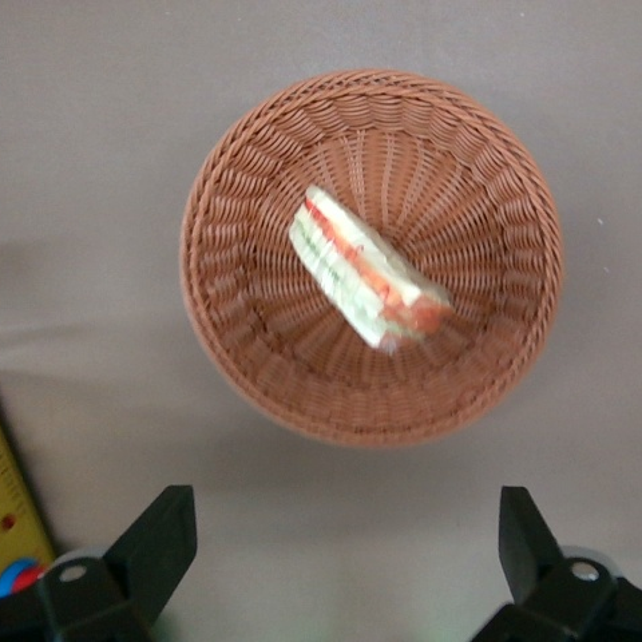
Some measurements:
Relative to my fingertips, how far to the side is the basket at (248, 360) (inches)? Left: 4 inches
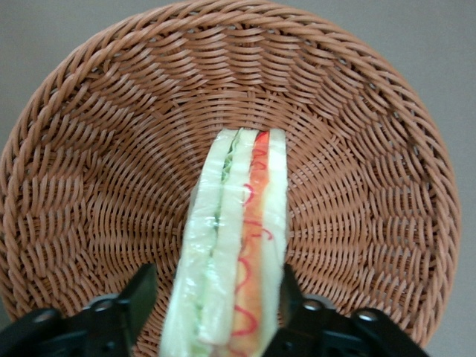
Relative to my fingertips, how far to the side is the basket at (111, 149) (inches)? Left: 3 inches
